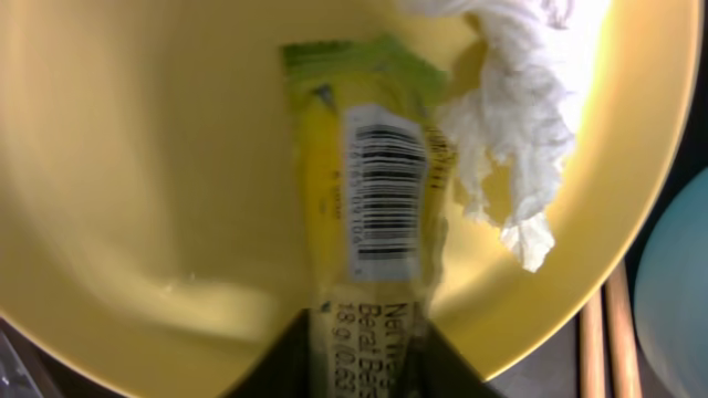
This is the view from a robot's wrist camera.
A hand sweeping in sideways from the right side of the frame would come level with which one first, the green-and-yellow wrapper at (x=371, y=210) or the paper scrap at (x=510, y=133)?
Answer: the paper scrap
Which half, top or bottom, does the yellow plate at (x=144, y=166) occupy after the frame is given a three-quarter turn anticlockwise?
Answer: top
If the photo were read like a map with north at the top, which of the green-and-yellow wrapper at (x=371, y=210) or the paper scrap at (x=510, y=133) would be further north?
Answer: the paper scrap
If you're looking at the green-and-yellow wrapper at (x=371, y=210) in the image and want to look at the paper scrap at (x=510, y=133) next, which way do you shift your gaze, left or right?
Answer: right
